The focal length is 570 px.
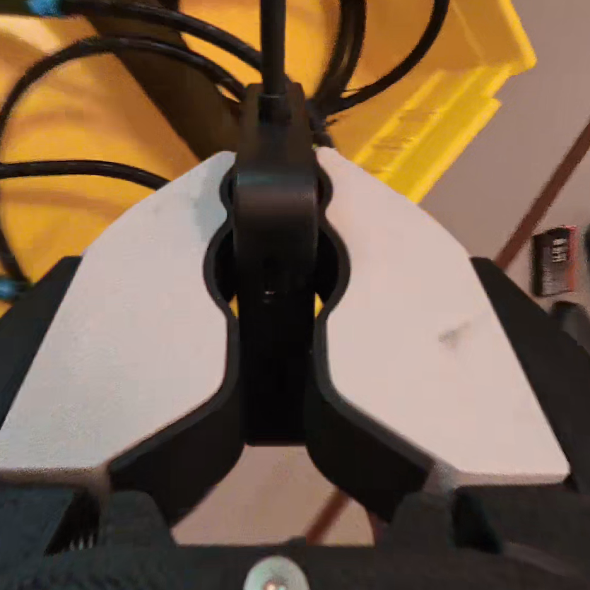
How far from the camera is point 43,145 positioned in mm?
254

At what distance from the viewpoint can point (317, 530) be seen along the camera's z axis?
1.342 ft

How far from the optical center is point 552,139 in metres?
0.456

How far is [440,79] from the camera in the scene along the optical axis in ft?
1.009

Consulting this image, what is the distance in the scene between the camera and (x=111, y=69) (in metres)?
0.261
